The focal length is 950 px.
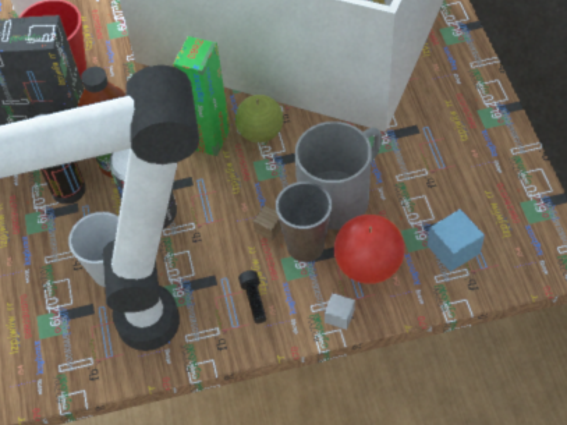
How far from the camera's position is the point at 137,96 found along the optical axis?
807 mm

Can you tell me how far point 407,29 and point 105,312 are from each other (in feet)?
1.69

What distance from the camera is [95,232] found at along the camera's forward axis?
1.16 m

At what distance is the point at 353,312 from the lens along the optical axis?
1.13 metres

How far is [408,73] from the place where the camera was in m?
1.31

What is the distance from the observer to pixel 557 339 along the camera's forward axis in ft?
6.50

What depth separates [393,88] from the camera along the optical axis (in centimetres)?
123.6

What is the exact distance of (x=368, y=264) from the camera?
3.610ft

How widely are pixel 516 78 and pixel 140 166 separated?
57.79 inches

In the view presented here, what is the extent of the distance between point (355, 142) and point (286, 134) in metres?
0.14

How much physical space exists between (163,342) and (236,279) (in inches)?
4.83

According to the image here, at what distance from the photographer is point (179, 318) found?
1129mm

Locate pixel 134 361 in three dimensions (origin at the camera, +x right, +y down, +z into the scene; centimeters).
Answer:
(-17.7, 17.7, 111.3)

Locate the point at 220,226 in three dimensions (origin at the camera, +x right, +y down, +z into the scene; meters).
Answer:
(-0.080, 0.018, 1.212)
